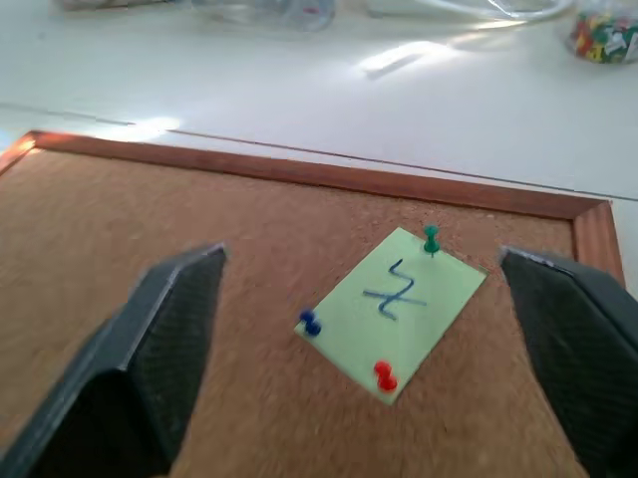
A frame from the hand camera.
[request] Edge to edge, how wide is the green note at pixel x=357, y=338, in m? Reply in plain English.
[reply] Measured across, the green note at pixel x=357, y=338 comes to 0.050 m.
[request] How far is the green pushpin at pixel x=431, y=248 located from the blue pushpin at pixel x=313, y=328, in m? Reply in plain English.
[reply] The 3D distance between the green pushpin at pixel x=431, y=248 and the blue pushpin at pixel x=313, y=328 comes to 0.071 m.
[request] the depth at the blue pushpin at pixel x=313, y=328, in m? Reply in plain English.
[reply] In camera coordinates, the blue pushpin at pixel x=313, y=328 has a depth of 0.171 m.
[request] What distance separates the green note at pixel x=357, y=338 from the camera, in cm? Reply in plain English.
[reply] The green note at pixel x=357, y=338 lies at roughly 16.9 cm from the camera.
